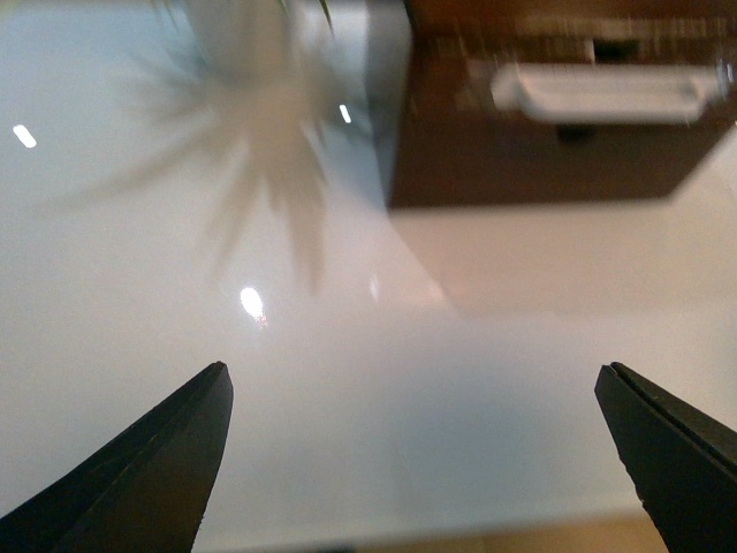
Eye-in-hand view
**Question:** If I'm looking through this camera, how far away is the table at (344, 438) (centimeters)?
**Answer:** 36.6

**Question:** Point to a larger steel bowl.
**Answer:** Not visible

